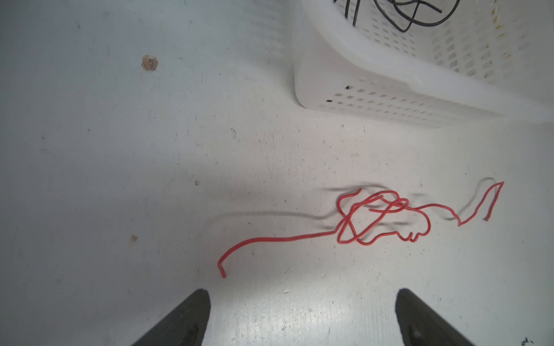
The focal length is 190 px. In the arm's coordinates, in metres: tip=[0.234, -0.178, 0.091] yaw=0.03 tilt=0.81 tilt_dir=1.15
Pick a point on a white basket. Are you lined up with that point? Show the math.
White basket: at (468, 69)
Spot straight below the gripper: (258, 275)
Gap right in the image: about 0.231 m
Gap up in the image: about 0.216 m
Image right, in the arm's axes = (cos(yaw), sin(yaw)) = (cos(0.03), sin(0.03)) = (1.000, 0.030)
Image up, in the arm's axes = (-sin(yaw), cos(yaw)) = (-0.030, 1.000)
Move = gap right * image right + gap up * image up = 0.231 * (1.000, 0.030) + 0.216 * (-0.030, 1.000) = (0.225, 0.223) m
New position = tip + move = (0.234, -0.178) + (0.225, 0.223) = (0.459, 0.045) m
Length of the move = sqrt(0.225^2 + 0.223^2) = 0.317 m
Lined up (within 0.02 m)? 0.317 >= 0.02, so no
